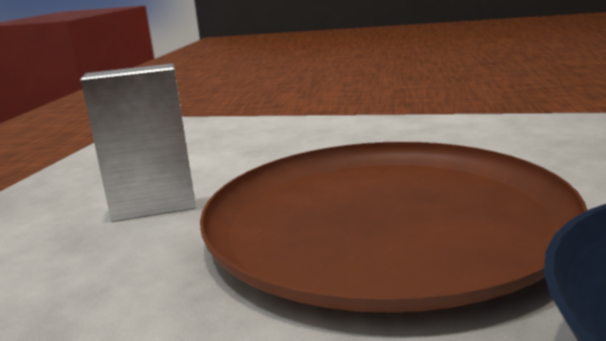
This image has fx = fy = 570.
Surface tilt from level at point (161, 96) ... 90°
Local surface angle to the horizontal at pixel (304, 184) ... 0°
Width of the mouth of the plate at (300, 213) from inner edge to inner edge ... 194 mm
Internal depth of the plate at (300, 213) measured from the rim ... 12 mm
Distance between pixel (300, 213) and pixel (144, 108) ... 108 mm
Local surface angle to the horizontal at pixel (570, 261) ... 59°
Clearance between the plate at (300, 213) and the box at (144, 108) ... 21 mm
